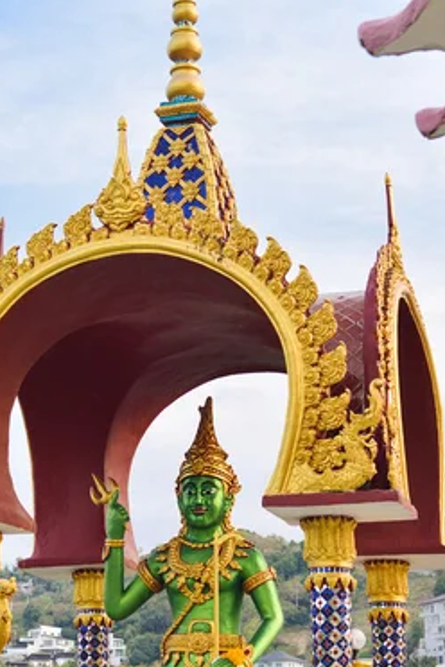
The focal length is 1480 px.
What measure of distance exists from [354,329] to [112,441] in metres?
2.51

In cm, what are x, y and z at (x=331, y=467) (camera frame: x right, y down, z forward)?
(56, 70, 771)

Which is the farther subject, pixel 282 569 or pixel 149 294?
pixel 282 569

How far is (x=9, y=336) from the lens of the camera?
8.62 metres

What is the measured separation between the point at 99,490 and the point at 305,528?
181 centimetres

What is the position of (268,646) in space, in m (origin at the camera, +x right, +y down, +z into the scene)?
(0.27, 1.84, 8.68)

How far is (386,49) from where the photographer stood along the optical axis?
263 cm

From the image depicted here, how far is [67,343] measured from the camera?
9.43 meters

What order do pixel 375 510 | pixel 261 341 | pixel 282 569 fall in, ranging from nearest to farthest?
1. pixel 375 510
2. pixel 261 341
3. pixel 282 569

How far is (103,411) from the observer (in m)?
10.1

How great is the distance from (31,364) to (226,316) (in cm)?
124

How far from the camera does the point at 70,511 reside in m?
10.0

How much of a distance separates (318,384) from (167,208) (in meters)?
1.35

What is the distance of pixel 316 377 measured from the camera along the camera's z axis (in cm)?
788

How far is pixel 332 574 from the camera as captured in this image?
7754 mm

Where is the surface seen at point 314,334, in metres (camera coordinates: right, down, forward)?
(0.49, 0.01, 7.95)

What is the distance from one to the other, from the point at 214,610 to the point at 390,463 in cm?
167

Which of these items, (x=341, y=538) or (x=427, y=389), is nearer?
(x=341, y=538)

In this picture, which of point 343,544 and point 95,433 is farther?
point 95,433

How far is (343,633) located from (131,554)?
237 centimetres

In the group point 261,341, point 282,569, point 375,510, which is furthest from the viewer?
point 282,569

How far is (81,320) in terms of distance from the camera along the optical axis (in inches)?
355

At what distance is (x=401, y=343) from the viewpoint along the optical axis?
983cm
